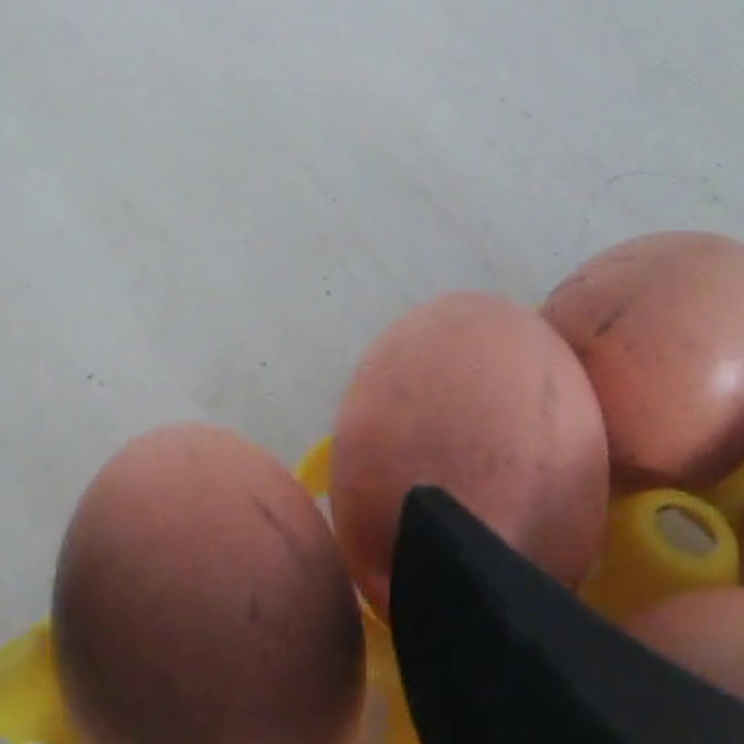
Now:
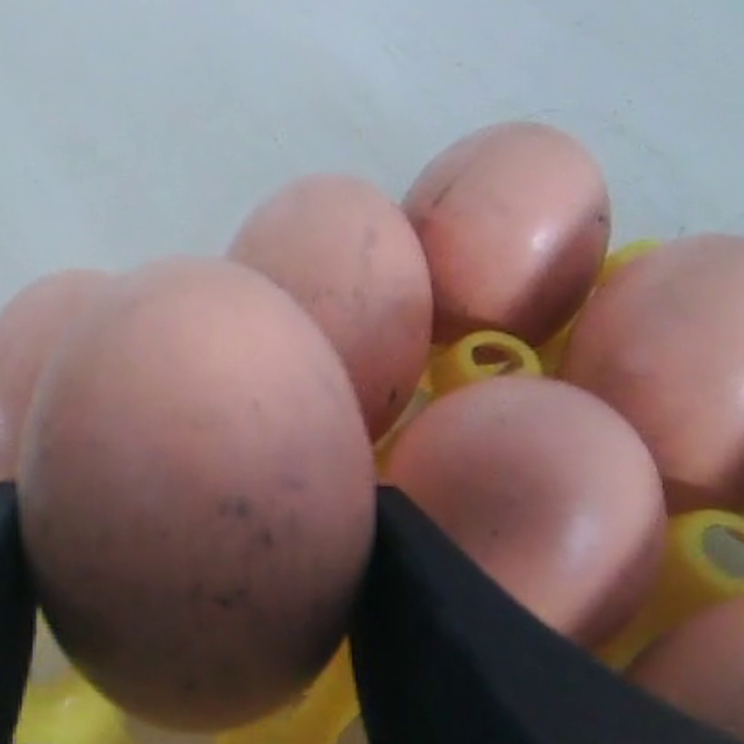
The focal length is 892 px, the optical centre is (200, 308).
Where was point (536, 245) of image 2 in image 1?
[727, 389]
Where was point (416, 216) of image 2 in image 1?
[576, 344]
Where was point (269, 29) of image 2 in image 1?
[317, 69]
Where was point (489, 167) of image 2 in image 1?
[668, 294]
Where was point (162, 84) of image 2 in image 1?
[205, 131]
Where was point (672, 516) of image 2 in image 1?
out of view
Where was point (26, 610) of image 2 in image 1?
on the gripper
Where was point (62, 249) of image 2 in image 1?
[109, 329]
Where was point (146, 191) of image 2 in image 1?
[198, 259]
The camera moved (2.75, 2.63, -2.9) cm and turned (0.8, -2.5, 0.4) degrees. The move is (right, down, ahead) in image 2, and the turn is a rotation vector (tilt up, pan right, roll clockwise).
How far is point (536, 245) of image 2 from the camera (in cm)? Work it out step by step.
Match in image 1: (727, 389)
Lens distortion: small
Without the rotation = (727, 389) rotated by (-0.8, 2.5, -0.4) degrees = (782, 400)
Disparity in x = 782 - 536 = 246 px
Pixels from centre = 782 - 200 = 582 px
Depth = (focal length * move right - pixels from centre * move ahead) / disparity = (892 * 2.75 - 582 * (-2.9)) / 246 = (2453 - (-1687.8)) / 246 = 4140.8 / 246 = 16.8 cm
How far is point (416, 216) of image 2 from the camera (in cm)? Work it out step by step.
Match in image 1: (576, 344)
Lens distortion: small
Without the rotation = (576, 344) rotated by (-0.8, 2.5, -0.4) degrees = (623, 355)
Disparity in x = 623 - 416 = 207 px
Pixels from centre = 623 - 200 = 423 px
Depth = (focal length * move right - pixels from centre * move ahead) / disparity = (892 * 2.75 - 423 * (-2.9)) / 207 = (2453 - (-1226.7)) / 207 = 3679.7 / 207 = 17.8 cm
